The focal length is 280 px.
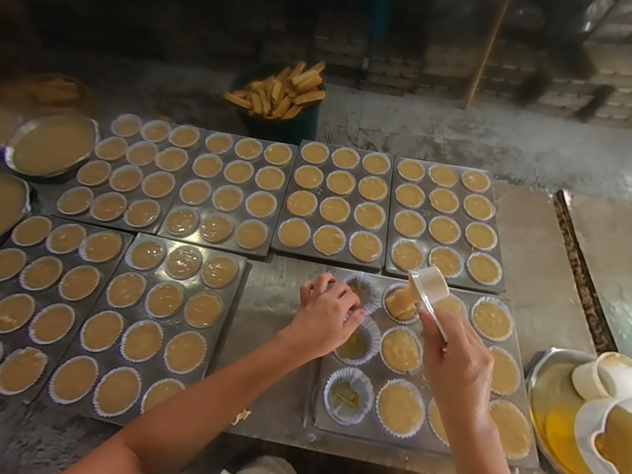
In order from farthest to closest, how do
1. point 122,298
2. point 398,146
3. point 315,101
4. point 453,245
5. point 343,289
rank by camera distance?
1. point 398,146
2. point 315,101
3. point 453,245
4. point 122,298
5. point 343,289

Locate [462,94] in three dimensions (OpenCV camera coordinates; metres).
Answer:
(1.107, -1.073, 2.121)

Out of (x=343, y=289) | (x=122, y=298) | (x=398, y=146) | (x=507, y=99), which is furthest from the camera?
(x=507, y=99)

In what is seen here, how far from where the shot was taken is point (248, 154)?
0.700 meters

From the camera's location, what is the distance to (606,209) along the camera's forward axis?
2.238 ft

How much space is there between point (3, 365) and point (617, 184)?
3016mm

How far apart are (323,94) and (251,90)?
352 millimetres

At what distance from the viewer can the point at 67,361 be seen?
1.552ft

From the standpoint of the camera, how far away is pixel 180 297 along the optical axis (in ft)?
1.767

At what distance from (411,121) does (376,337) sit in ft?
6.803

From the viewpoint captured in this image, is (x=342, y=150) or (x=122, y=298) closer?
(x=122, y=298)

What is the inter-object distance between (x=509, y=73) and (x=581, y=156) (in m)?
0.831

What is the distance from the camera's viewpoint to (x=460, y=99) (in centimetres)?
214.5

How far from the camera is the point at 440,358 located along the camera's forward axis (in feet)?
1.023

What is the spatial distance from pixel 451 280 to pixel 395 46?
83.14 inches

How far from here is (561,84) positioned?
2039 millimetres

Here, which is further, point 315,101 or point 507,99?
point 507,99

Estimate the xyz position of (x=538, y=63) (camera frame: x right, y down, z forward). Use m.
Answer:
(1.609, -1.258, 2.031)

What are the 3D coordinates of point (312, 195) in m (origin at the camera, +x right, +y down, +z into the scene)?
(-0.009, -0.096, 0.646)

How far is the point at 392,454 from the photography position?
448 mm

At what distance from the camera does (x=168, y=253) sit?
1.896 feet

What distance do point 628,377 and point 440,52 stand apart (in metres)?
2.229

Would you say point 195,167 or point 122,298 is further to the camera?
point 195,167
